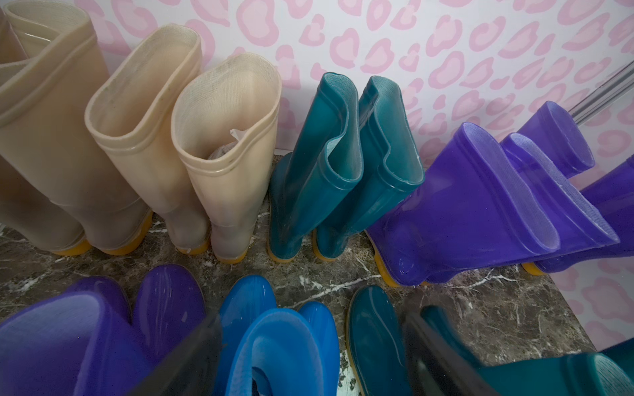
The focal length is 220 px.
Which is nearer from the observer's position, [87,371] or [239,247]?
[87,371]

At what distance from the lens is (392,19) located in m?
0.394

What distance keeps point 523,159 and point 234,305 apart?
1.466 feet

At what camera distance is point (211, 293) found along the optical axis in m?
0.356

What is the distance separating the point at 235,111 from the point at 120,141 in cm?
14.2

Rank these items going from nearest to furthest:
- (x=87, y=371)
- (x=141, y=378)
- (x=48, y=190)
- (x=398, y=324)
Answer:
(x=87, y=371) → (x=141, y=378) → (x=48, y=190) → (x=398, y=324)

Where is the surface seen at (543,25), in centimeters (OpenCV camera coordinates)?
(42.3, -30.3, 43.1)

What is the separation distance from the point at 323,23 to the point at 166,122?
0.331 meters

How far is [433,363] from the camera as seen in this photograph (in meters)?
0.073

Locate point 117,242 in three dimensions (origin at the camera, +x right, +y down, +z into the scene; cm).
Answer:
(-29.0, 6.1, 31.7)

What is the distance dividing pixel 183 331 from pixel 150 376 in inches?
10.75

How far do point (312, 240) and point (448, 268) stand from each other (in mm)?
231

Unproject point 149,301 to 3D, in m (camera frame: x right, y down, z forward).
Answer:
(-0.221, 0.128, 0.289)

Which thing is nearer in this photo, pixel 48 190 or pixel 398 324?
pixel 48 190

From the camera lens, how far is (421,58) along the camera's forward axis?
1.483 feet

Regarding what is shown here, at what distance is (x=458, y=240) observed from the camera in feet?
0.986

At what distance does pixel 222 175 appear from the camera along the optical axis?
0.178m

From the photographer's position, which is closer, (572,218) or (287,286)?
(572,218)

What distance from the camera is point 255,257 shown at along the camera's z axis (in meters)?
0.405

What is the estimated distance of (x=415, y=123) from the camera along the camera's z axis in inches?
22.80

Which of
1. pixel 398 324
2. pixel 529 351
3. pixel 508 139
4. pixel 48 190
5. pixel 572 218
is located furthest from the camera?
pixel 529 351

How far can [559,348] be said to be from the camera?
485 mm

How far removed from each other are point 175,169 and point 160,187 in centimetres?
2.1
